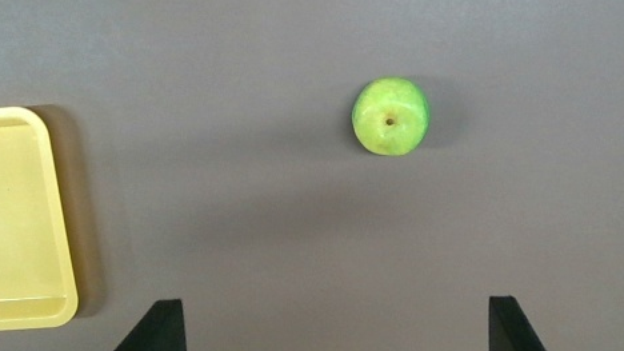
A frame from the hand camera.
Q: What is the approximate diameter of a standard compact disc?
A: About 12 centimetres.
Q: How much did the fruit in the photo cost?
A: The price of the fruit cannot be determined from the photo.
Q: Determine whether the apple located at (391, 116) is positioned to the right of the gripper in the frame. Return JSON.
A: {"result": true}
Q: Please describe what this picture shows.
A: The picture shows a green apple on a plain grey surface, with part of a yellow tray at the left edge and two dark gripper fingers at the bottom.
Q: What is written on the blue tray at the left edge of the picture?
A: The tray at the left edge is yellow rather than blue, and no writing is visible on it.
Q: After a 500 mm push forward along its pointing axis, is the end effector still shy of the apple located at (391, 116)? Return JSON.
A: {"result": false}
